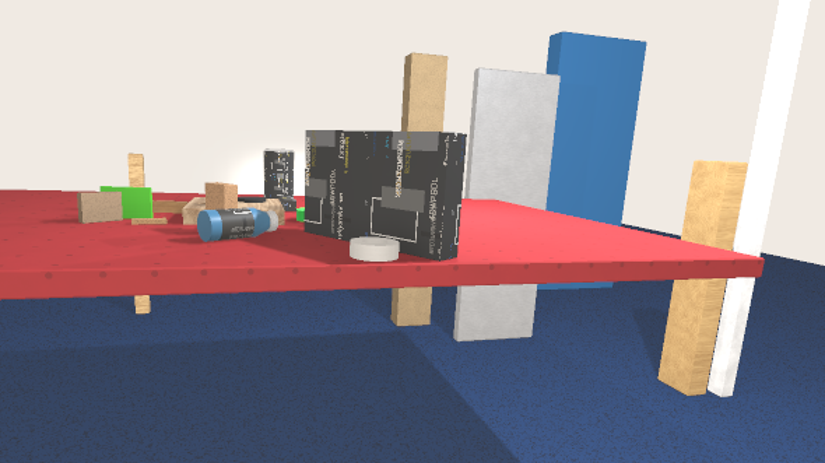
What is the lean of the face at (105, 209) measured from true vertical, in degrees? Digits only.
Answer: 0
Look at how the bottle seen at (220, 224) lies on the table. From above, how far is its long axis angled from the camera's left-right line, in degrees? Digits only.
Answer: 49
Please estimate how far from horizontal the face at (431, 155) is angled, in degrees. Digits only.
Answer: 90
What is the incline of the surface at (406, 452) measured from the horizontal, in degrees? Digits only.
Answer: 0
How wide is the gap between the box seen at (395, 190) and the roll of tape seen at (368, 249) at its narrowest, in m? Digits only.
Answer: 0.013
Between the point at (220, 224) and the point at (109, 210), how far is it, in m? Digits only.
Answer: 0.256
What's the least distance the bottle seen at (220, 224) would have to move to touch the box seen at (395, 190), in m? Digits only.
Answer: 0.056
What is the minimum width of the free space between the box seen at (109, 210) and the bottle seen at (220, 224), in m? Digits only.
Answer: 0.213
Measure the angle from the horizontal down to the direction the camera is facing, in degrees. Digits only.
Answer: 9
